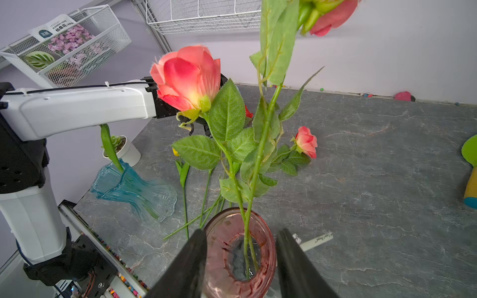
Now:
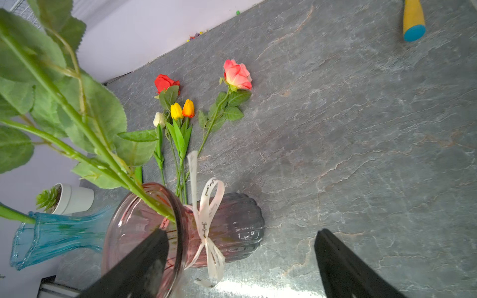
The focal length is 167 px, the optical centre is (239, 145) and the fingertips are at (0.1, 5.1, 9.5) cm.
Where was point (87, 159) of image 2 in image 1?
[235, 180]
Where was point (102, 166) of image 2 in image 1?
[239, 188]
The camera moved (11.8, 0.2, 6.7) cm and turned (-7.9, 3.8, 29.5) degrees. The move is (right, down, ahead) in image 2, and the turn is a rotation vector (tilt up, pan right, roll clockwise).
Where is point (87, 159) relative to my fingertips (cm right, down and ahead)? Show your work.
Match in image 1: (235, 180)
Lens distortion: small
With the camera's turn undone = (235, 180) rotated by (7.9, -3.8, -29.5) degrees = (236, 158)
Disparity in x = 236 − 87 = 149 px
Pixels from centre = 236 − 239 = -3 px
Depth = (focal length × move right − pixels from centre × move ahead) ÷ disparity = (167 × 11.8 − (-3) × 6.7) ÷ 149 = (1970.6 − (-20.1)) ÷ 149 = 1990.7 ÷ 149 = 13.4 cm
Right of the camera = (x − centre x) × depth ÷ focal length = (87 − 239) × 13.4 ÷ 167 = -12.2 cm
Down from the camera = (y − centre y) × depth ÷ focal length = (159 − 145) × 13.4 ÷ 167 = 1.1 cm
From the fingertips = (right, down, depth) − fingertips = (-12.2, 1.1, 13.4) − (0.1, 5.1, 9.5) = (-12.3, -4.0, 3.9) cm
Would closing now pinch that exact spot? no
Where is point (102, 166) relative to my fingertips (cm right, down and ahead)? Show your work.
Match in image 1: (239, 188)
Lens distortion: small
With the camera's turn undone = (239, 188) rotated by (7.9, -3.8, -29.5) degrees = (243, 162)
Disparity in x = 243 − 102 = 141 px
Pixels from centre = 243 − 239 = 4 px
Depth = (focal length × move right − pixels from centre × move ahead) ÷ disparity = (167 × 11.8 − 4 × 6.7) ÷ 141 = (1970.6 − 26.8) ÷ 141 = 1943.8 ÷ 141 = 13.8 cm
Right of the camera ≈ -11.4 cm
Down from the camera ≈ 1.6 cm
From the fingertips = (right, down, depth) − fingertips = (-11.4, 1.6, 13.8) − (0.1, 5.1, 9.5) = (-11.5, -3.5, 4.3) cm
Would closing now pinch that exact spot? no
